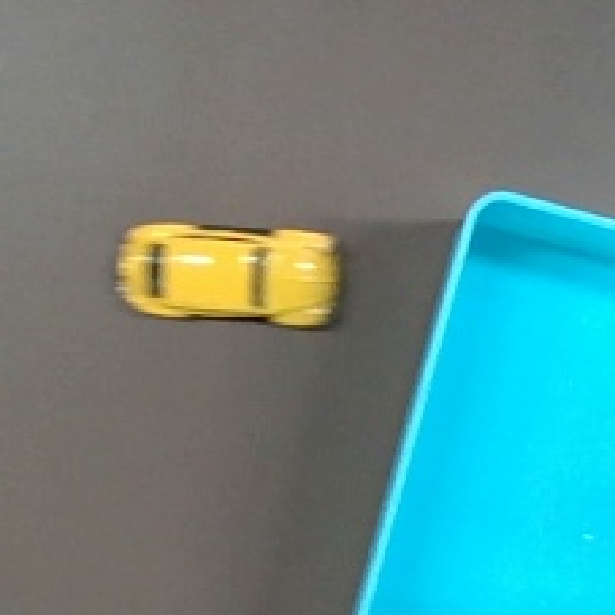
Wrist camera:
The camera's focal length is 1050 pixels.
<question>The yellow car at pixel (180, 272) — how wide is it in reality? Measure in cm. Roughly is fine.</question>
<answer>4 centimetres.</answer>
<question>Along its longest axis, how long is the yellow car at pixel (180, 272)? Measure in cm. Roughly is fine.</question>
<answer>11 centimetres.</answer>
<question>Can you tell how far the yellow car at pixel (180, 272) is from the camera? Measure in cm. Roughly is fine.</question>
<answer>51 centimetres.</answer>
